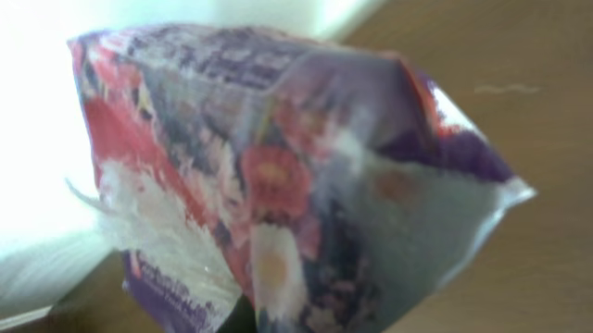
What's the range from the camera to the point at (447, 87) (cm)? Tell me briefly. The distance between the lens and the point at (447, 87) is 17.4 cm.
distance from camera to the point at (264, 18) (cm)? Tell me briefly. The point at (264, 18) appears at a camera distance of 20.3 cm.
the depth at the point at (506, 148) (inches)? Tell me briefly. Along the camera's viewing axis, the point at (506, 148) is 6.2 in out.
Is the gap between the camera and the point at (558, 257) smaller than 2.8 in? no
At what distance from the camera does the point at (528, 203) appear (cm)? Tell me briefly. Relative to the camera, the point at (528, 203) sits at a depth of 15.1 cm.
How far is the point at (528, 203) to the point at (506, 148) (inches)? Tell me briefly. The point at (528, 203) and the point at (506, 148) sit about 1.2 in from each other.
